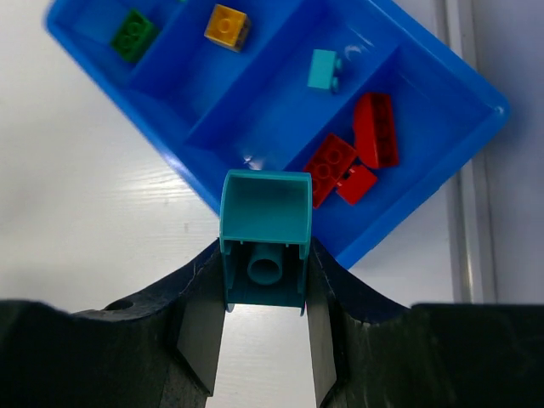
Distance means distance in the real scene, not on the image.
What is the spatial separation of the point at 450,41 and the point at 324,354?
12.84 inches

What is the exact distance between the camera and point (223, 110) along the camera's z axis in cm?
30.5

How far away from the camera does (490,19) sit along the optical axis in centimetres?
28.7

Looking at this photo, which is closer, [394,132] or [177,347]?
[177,347]

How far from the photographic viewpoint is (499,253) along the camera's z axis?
0.290m

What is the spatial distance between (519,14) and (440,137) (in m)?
0.117

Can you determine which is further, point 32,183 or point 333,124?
point 32,183

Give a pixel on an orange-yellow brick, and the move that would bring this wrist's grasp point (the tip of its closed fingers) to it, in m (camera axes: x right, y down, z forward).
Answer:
(226,25), offset (-0.045, -0.187, 0.167)

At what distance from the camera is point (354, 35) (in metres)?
0.302

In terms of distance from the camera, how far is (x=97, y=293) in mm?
412

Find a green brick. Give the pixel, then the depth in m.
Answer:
(133, 34), 0.344 m

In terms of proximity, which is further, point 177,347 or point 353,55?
point 353,55

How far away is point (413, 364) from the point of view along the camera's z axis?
0.035 m

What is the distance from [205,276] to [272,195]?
0.048 m

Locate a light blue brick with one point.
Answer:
(264, 229)

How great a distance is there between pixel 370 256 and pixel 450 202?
0.088 m

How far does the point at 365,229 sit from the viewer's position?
24.2cm

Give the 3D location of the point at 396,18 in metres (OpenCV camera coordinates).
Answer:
(0.079, -0.124, 0.222)

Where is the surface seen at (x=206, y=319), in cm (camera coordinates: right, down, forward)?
(-2.1, 3.4, 9.7)

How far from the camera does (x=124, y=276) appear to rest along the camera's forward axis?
39.9cm
